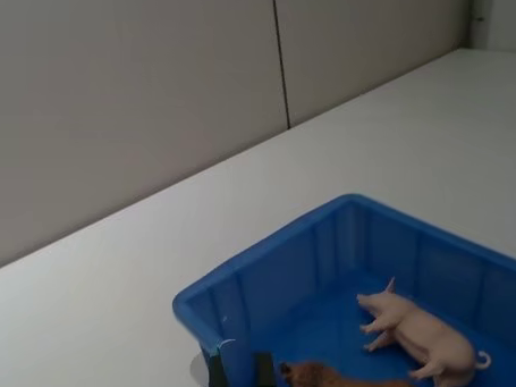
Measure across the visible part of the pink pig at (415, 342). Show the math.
Physical size: about 9.1 cm
Edge pixels: (357, 296), (467, 384)
Size in the image = sqrt((467 - 357)^2 + (384 - 296)^2) = 141 px
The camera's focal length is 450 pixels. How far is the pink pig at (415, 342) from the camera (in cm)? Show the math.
Distance = focal length * physical size / size in the image = 450 * 9.1 / 141 = 29.0 cm
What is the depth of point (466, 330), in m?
0.311
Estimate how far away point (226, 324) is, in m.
0.320
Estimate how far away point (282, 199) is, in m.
0.507
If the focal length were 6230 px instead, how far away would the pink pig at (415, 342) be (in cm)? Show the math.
Distance = focal length * physical size / size in the image = 6230 * 9.1 / 141 = 402.1 cm
